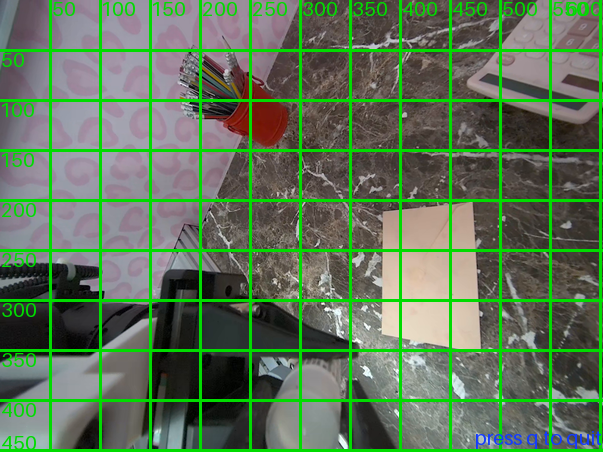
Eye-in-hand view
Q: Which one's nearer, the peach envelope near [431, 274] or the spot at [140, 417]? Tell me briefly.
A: Going with the spot at [140, 417].
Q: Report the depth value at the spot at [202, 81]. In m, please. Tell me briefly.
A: It's roughly 0.441 m from the lens.
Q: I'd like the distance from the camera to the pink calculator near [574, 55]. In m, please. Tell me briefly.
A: That's 0.250 m.
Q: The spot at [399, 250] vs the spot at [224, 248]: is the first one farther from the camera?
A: no
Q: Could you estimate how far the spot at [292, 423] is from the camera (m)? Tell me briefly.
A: Around 0.081 m.
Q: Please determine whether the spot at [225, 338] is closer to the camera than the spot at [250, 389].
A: yes
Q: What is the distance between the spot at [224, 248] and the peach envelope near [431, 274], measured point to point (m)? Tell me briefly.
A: Roughly 0.439 m.
